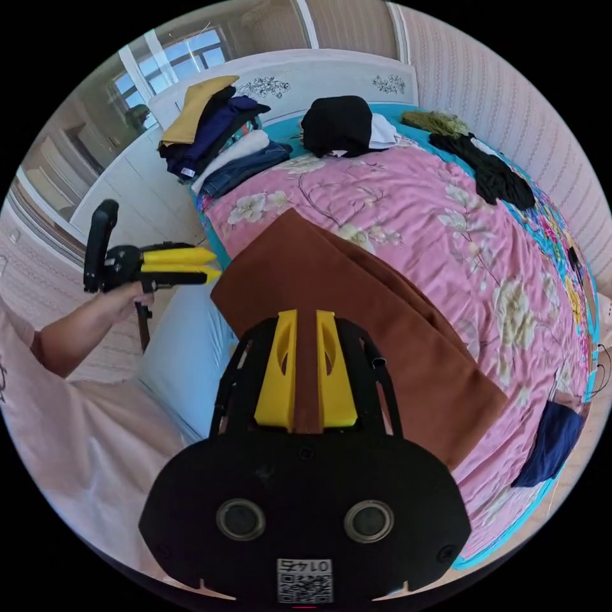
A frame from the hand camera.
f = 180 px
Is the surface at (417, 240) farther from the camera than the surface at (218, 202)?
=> No.
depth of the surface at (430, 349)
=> 22.3 centimeters.
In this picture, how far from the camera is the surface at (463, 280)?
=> 27.2 centimeters.
